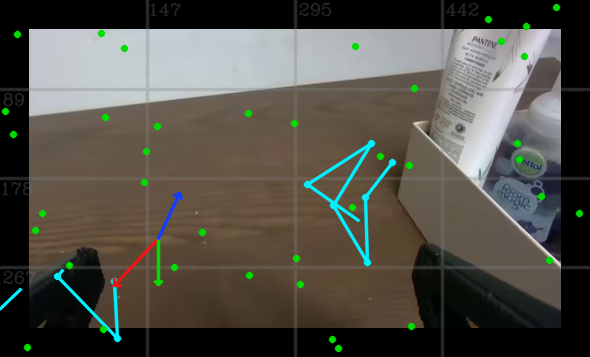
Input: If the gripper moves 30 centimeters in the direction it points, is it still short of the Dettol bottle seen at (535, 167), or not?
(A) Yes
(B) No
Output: (B) No
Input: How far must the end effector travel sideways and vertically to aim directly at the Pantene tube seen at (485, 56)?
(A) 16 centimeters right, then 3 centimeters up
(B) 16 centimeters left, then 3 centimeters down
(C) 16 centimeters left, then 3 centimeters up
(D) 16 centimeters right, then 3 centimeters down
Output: (A) 16 centimeters right, then 3 centimeters up
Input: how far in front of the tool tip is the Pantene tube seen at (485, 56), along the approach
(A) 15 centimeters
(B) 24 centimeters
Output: (A) 15 centimeters
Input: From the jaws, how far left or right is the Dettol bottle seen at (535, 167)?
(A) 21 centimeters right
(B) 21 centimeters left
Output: (A) 21 centimeters right
